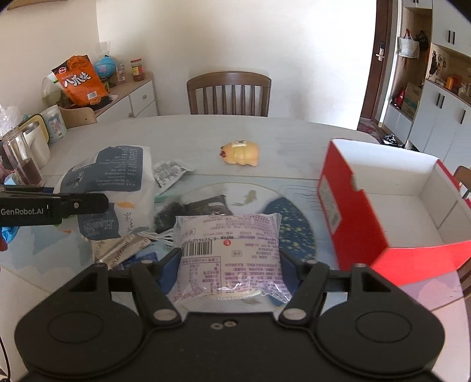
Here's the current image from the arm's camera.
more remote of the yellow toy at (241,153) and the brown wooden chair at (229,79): brown wooden chair
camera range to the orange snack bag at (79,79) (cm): 57.7
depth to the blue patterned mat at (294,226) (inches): 12.7
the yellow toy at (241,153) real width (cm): 4.7
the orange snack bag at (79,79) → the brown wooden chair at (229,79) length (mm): 739
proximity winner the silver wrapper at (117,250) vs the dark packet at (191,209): silver wrapper
